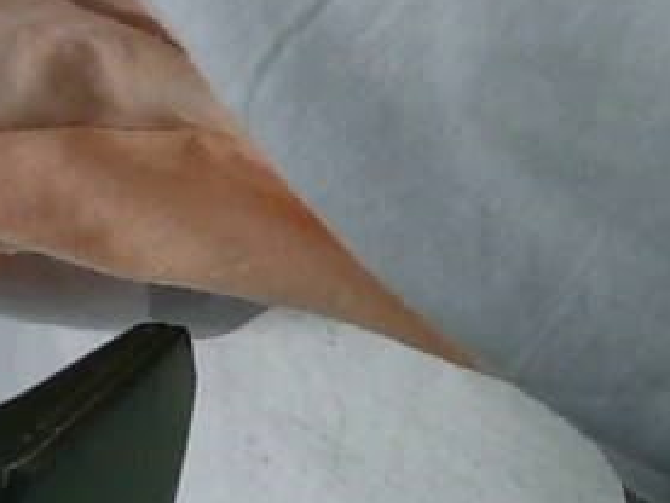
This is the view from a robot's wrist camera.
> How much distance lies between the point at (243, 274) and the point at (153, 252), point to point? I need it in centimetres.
1.3 centimeters
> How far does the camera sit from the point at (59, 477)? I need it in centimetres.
9.8 centimeters
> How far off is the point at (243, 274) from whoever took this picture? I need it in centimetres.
12.8 centimeters
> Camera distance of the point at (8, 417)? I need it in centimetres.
10.4 centimeters
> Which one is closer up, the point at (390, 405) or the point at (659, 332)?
the point at (659, 332)
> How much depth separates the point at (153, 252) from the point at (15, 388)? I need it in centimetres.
28.6 centimeters
